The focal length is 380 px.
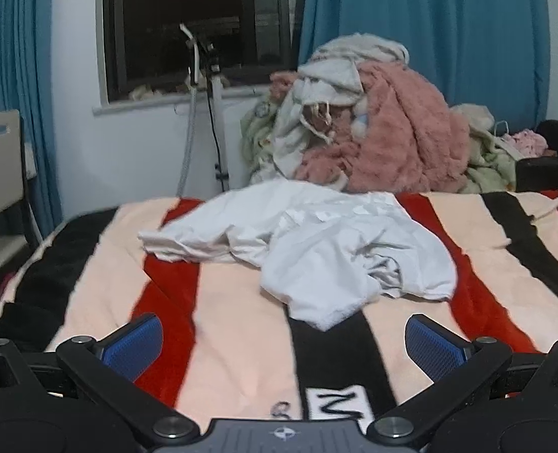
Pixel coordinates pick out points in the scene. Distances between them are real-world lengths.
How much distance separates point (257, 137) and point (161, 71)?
0.71 meters

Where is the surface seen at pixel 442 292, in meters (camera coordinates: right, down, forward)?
(0.202, 0.082, 0.432)

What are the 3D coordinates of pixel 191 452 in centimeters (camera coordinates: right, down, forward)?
(-1.4, 3.7, 5.3)

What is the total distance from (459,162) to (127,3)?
5.676 ft

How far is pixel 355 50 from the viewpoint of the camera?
1.33 m

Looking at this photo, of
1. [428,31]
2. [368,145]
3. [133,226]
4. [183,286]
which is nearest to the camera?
[183,286]

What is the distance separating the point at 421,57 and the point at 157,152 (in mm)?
1374

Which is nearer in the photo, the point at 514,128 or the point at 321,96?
the point at 321,96

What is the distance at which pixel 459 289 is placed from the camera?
45.0 cm

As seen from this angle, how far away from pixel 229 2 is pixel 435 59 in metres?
1.07

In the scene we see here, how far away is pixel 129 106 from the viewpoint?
1680 millimetres

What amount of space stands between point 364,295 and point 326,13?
5.005ft

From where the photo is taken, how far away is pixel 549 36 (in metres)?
1.55

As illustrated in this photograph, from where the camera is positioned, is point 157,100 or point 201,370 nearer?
point 201,370

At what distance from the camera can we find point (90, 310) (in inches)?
16.47

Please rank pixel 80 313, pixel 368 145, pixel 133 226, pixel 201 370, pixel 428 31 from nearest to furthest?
pixel 201 370 → pixel 80 313 → pixel 133 226 → pixel 368 145 → pixel 428 31

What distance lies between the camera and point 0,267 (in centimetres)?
113.6

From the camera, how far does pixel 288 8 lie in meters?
1.68

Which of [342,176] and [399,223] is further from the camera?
[342,176]

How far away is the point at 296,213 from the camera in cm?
59.1

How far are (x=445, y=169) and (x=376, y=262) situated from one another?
3.043 ft

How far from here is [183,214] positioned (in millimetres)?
671

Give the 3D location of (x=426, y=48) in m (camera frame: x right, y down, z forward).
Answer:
(0.721, -0.873, 1.609)
